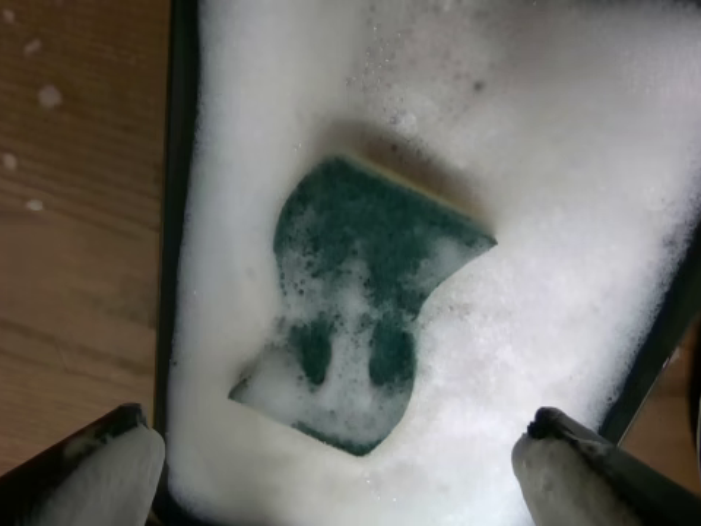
Is the closest approach of the TCP's axis to the sponge at column 364, row 298 within 1 centimetre?
Answer: No
What's the approach distance from the fingertips to the sponge at column 364, row 298? Roughly is fine. Don't use digits.
Answer: Ten centimetres
